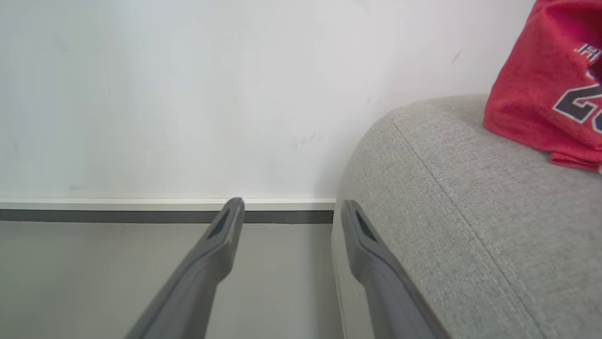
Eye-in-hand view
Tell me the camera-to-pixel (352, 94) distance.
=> About 412 mm.
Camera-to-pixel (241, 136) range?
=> About 449 mm.
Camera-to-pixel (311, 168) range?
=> About 493 mm.
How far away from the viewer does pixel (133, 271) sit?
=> About 431 mm.
